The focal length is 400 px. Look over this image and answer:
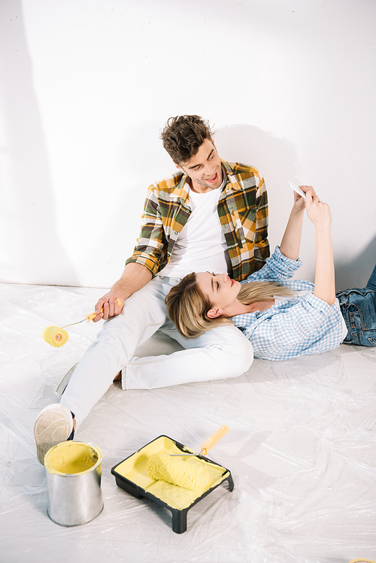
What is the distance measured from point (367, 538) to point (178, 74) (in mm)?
1979

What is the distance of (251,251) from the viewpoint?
6.63ft

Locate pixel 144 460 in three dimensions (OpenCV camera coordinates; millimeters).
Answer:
(-123, 499, 1123)

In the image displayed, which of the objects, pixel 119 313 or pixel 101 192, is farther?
pixel 101 192

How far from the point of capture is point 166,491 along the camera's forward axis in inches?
39.7

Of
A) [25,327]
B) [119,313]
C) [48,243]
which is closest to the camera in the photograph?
[119,313]

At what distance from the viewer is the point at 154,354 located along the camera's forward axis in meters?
1.75

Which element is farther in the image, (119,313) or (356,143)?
(356,143)

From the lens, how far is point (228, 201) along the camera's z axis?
75.5 inches

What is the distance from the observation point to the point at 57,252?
7.71ft

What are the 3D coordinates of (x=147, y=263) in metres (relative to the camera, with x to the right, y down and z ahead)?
(-0.18, -0.08, 1.85)

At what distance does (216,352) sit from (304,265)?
1100 millimetres

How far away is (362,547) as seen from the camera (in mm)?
936

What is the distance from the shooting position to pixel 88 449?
1014 millimetres

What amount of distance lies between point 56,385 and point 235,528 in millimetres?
825

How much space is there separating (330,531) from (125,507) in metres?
0.51

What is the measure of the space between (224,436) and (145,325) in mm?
547

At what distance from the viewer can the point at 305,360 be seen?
5.69 ft

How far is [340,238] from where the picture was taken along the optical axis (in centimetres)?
226

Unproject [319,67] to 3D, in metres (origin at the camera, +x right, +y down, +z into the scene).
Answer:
(0.64, -1.03, 1.94)

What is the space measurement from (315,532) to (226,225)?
1.31 meters

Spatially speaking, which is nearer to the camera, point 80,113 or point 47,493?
point 47,493

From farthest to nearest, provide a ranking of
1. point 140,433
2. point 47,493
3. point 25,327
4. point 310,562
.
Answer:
point 25,327 > point 140,433 > point 47,493 > point 310,562
